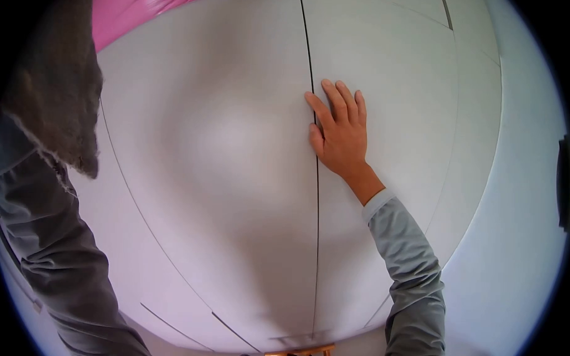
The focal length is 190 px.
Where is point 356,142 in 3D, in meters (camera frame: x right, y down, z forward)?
(0.125, -0.062, 0.318)

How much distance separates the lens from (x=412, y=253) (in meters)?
0.236

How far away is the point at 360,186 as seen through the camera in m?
0.322

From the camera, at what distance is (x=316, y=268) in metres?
0.529

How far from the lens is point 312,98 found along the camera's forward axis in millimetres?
295

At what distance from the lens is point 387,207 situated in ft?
0.936

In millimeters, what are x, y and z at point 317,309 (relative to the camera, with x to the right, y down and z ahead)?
(147, 576, 689)

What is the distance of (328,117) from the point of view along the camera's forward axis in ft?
0.973

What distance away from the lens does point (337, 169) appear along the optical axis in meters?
0.338

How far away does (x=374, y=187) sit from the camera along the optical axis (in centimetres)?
31.3

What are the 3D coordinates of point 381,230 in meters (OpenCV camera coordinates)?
(0.161, 0.087, 0.282)

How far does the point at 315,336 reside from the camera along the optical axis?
0.957m
